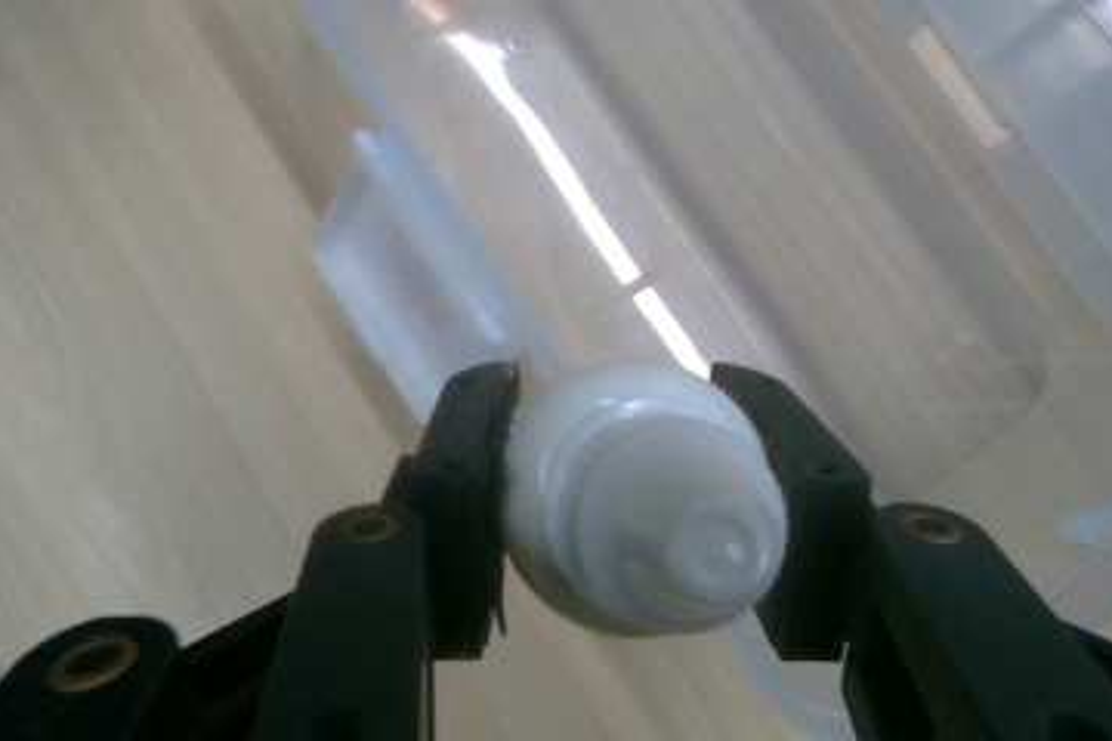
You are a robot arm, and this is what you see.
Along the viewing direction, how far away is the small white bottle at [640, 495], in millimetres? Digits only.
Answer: 72
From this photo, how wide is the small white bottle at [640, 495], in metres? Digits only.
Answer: 0.032
